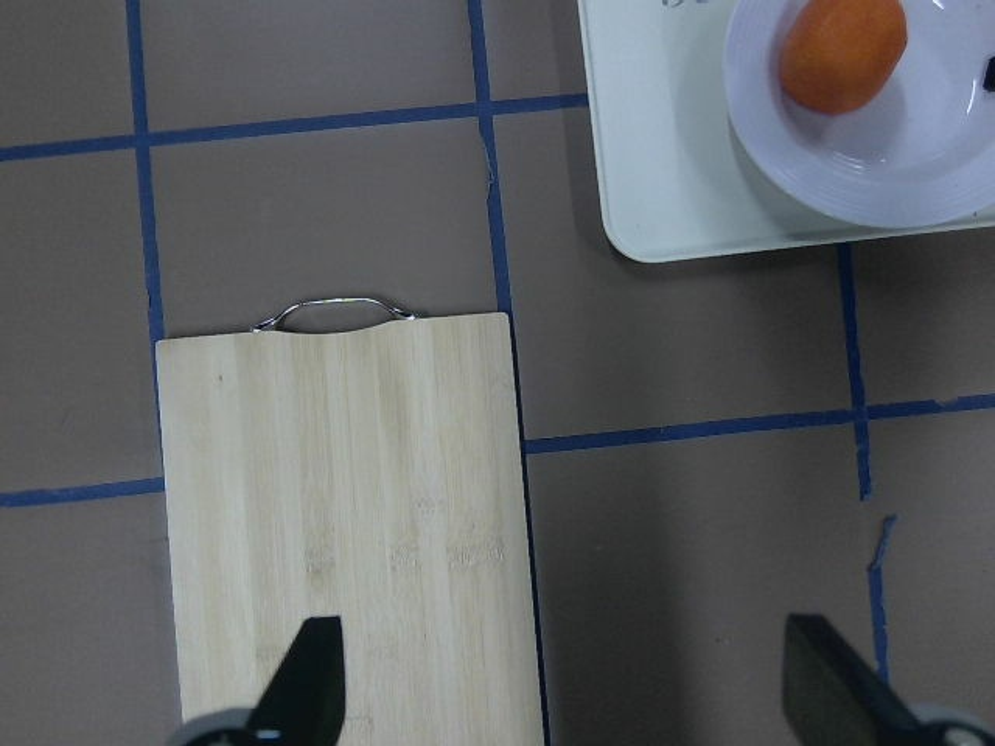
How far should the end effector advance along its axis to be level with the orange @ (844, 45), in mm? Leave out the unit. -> 308
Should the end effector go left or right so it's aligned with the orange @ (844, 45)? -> right
